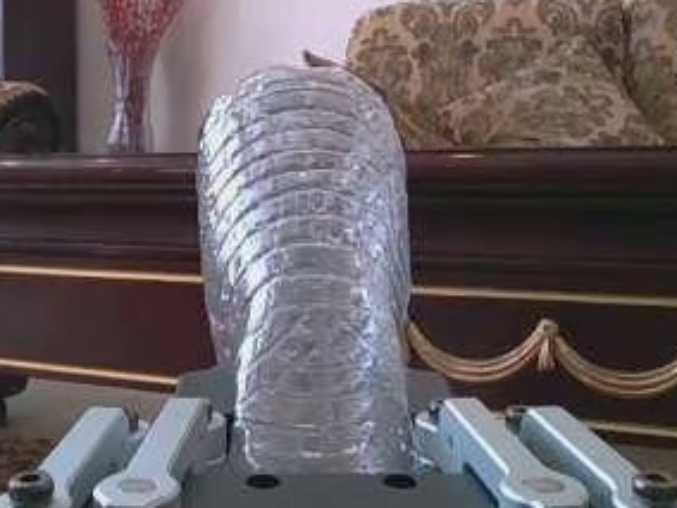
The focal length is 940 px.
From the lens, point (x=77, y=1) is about 329.1 centimeters away.
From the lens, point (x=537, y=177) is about 66.5 centimeters away.
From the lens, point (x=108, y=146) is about 305.5 centimeters away.
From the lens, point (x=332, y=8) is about 294.8 centimeters away.
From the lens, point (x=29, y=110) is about 179.0 centimeters away.
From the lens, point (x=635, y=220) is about 66.6 centimeters away.
